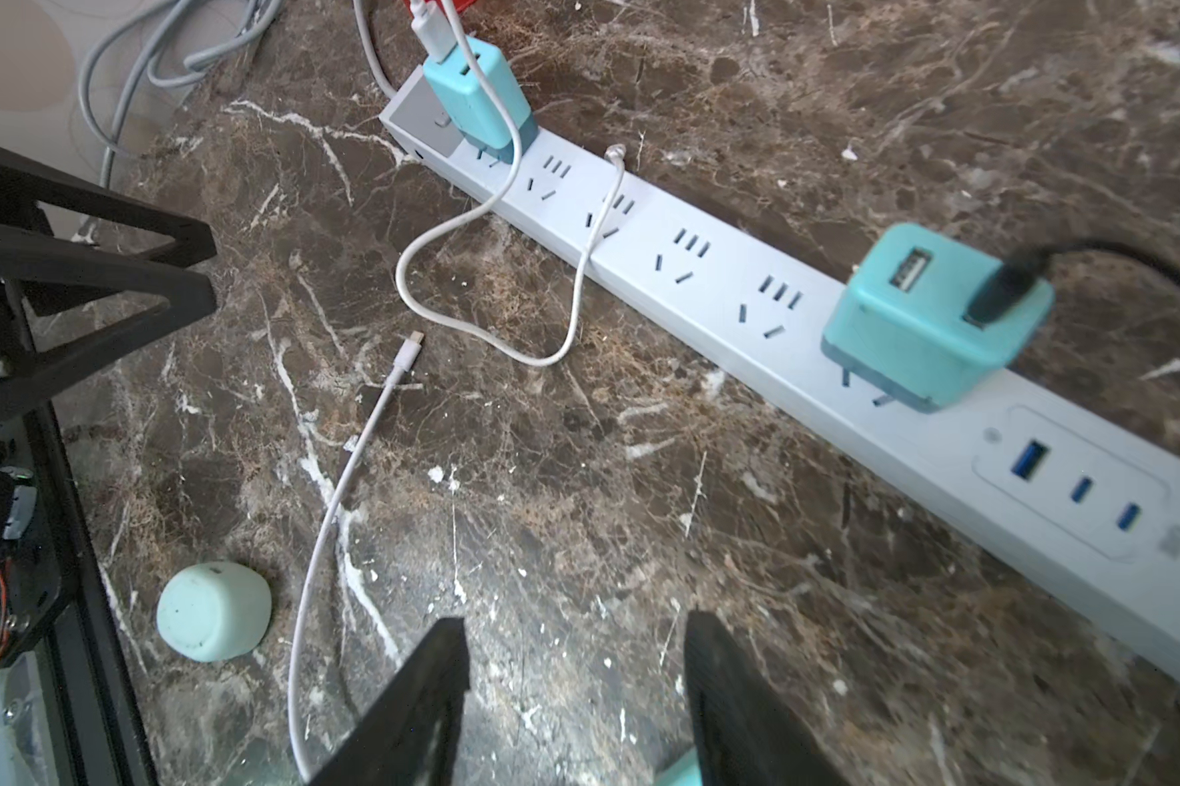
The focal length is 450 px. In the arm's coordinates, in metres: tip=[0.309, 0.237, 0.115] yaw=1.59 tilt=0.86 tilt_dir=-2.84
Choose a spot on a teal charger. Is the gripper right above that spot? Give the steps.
Teal charger: at (898, 337)
Going straight down, the gripper lands at: (653, 599)
Gap right in the picture: about 0.082 m
Gap up in the picture: about 0.069 m
Picture right, in the arm's axes = (cos(yaw), sin(yaw)) = (cos(1.59), sin(1.59)) = (-0.019, 1.000)
Picture up, in the arm's axes = (-sin(yaw), cos(yaw)) = (-1.000, -0.019)
Move = gap right * picture right + gap up * picture up = 0.082 * (-0.019, 1.000) + 0.069 * (-1.000, -0.019) = (-0.071, 0.081) m
Target = tip + move = (0.309, 0.237) + (-0.071, 0.081) = (0.238, 0.318) m
Distance to move = sqrt((-0.071)^2 + 0.081^2) = 0.108 m
Lined up (within 0.02 m)? 0.108 >= 0.02, so no
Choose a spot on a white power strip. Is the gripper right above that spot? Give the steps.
White power strip: at (1067, 495)
Going straight down, the gripper lands at: (653, 599)
Gap right in the picture: about 0.129 m
Gap up in the picture: about 0.033 m
Picture right, in the arm's axes = (cos(yaw), sin(yaw)) = (cos(1.59), sin(1.59)) = (-0.019, 1.000)
Picture up, in the arm's axes = (-sin(yaw), cos(yaw)) = (-1.000, -0.019)
Move = gap right * picture right + gap up * picture up = 0.129 * (-0.019, 1.000) + 0.033 * (-1.000, -0.019) = (-0.035, 0.128) m
Target = tip + move = (0.309, 0.237) + (-0.035, 0.128) = (0.274, 0.365) m
Distance to move = sqrt((-0.035)^2 + 0.128^2) = 0.133 m
Lined up (within 0.02 m)? 0.133 >= 0.02, so no
